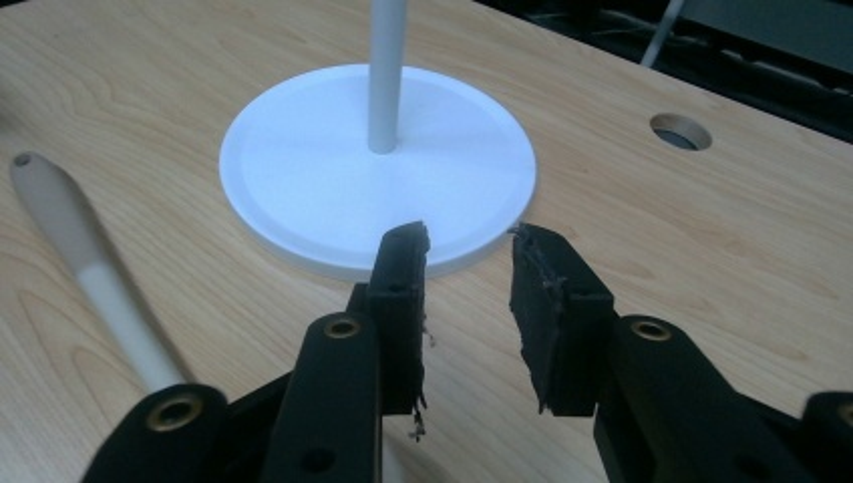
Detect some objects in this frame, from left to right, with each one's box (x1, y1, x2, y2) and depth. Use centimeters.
- beige handled utensil: [12, 153, 187, 392], 25.1 cm
- white round stand: [219, 64, 535, 282], 27.9 cm

